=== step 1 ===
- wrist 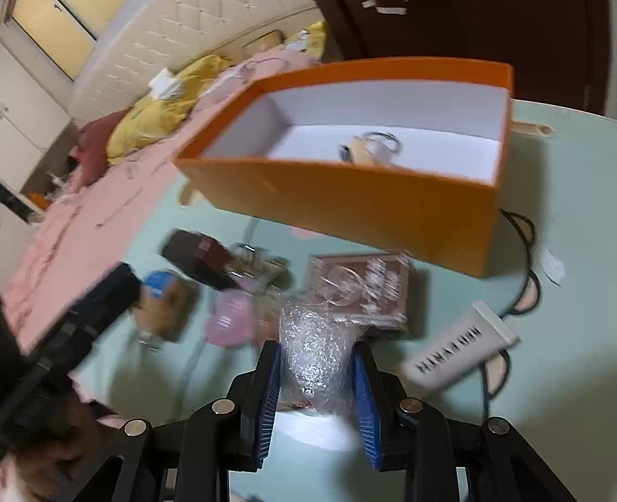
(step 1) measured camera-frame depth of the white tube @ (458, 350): 11.9 cm
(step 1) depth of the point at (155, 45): 84.2 cm
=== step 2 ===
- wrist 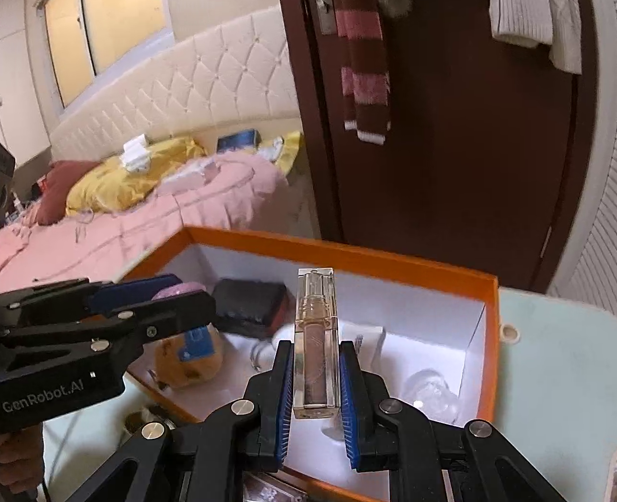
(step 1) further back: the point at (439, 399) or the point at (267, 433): the point at (439, 399)
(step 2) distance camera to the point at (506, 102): 47.3 cm
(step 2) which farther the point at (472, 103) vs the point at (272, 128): the point at (272, 128)
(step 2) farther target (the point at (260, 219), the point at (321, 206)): the point at (321, 206)
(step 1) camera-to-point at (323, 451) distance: 11.9 cm
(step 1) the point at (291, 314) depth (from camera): 12.9 cm
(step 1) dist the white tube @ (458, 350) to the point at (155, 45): 132.4 cm
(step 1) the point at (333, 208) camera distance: 15.9 cm
